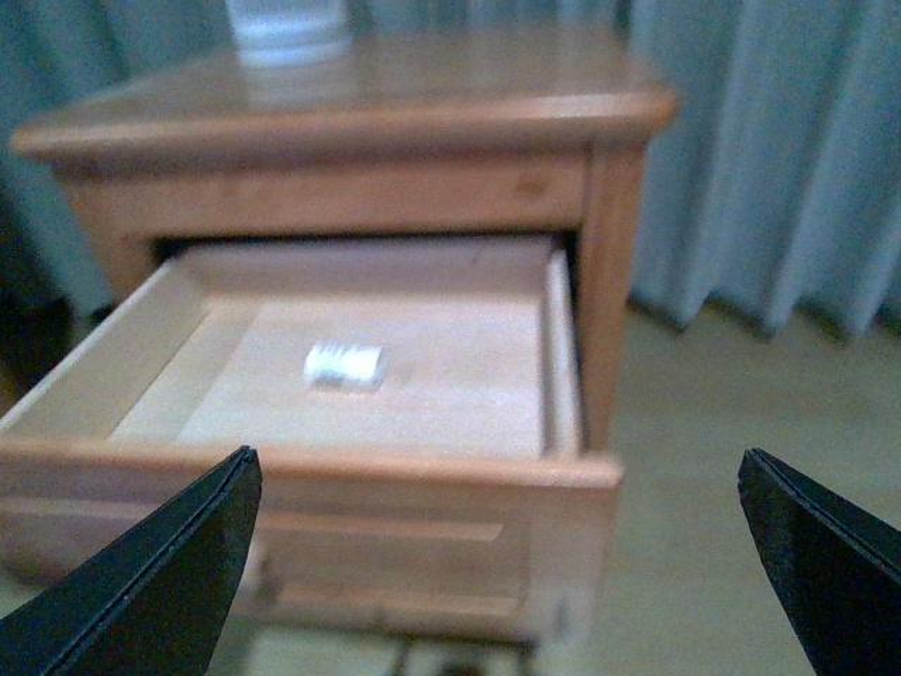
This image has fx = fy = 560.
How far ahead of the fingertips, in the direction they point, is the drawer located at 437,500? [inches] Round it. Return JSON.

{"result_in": 5}

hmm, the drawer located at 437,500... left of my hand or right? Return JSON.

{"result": "left"}

